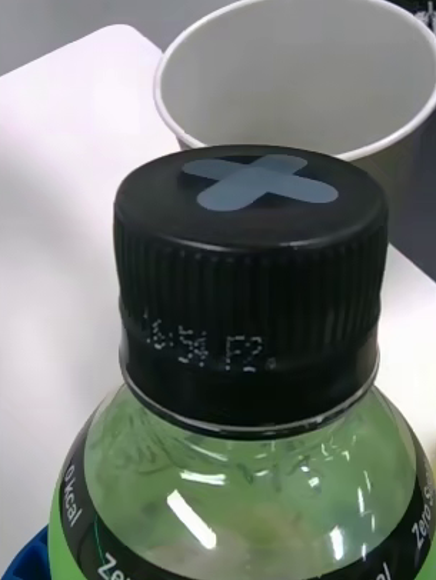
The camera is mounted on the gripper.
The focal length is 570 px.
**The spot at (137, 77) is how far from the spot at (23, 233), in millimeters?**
My estimate is 308 millimeters.

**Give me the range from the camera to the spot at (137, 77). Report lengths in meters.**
0.840 meters, roughly.

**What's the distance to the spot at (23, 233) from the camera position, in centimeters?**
About 68.7 centimeters from the camera.

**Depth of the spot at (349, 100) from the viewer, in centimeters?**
Around 52.1 centimeters.

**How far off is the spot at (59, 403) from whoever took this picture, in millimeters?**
That's 541 millimeters.

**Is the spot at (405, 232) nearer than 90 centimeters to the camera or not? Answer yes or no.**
No

